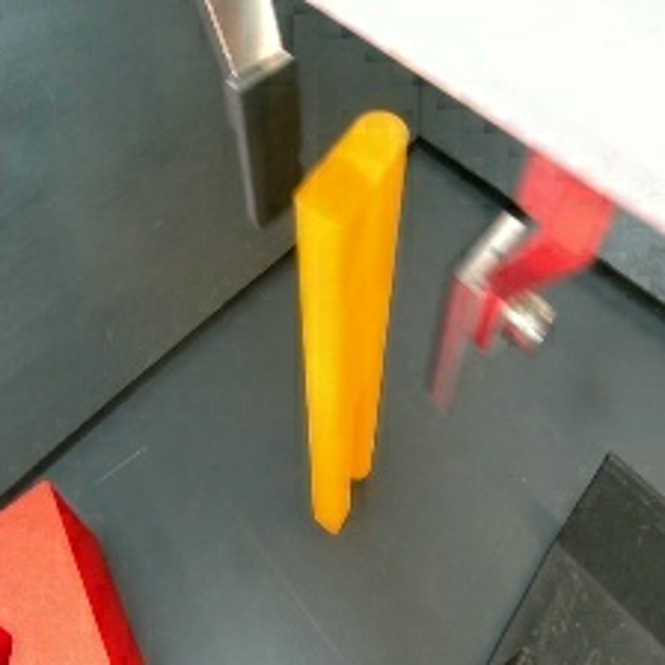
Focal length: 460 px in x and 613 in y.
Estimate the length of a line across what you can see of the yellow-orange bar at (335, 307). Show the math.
True size: about 13.6 cm
Opposite edges: (314, 506), (356, 123)
Size in pixels = sqrt((356 - 314)^2 + (506 - 123)^2) = 385 px
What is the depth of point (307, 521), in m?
0.236
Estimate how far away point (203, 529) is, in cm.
23.4
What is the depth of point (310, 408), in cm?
16.9
